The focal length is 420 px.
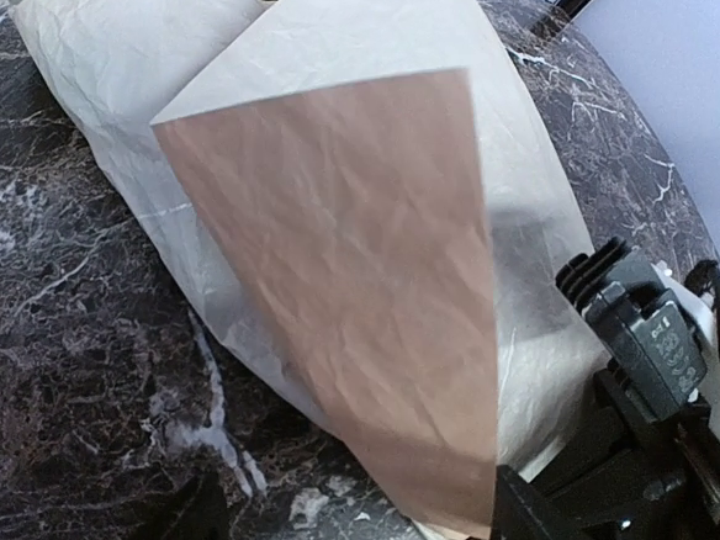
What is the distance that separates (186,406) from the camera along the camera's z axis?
13.2 cm

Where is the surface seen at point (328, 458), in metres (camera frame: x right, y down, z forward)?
(-0.011, 0.069, 0.146)

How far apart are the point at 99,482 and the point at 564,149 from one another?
365 millimetres

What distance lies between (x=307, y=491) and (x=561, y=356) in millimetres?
119

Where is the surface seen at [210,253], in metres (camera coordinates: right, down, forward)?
(-0.053, -0.006, 0.143)

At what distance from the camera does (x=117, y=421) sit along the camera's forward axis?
0.391ft

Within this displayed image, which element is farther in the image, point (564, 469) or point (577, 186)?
point (577, 186)

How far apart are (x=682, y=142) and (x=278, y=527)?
711 millimetres

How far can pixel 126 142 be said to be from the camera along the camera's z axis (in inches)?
5.16

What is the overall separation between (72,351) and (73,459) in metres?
0.037

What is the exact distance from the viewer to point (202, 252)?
5.62 inches

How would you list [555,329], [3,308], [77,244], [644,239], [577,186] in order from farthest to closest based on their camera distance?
[644,239] > [577,186] > [555,329] > [77,244] > [3,308]

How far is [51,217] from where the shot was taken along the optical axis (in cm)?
13.1

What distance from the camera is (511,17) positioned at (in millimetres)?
390

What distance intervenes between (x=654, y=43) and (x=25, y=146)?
2.509 feet

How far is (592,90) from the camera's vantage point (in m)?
0.409

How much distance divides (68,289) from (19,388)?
0.133 feet

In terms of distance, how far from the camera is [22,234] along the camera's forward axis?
12.4cm

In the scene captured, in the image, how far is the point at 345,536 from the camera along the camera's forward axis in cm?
13.6

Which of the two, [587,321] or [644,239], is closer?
[587,321]

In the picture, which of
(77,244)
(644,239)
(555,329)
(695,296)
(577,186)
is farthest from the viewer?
(644,239)

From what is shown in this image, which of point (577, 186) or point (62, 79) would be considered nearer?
point (62, 79)

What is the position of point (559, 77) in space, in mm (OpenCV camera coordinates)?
(208, -199, 375)
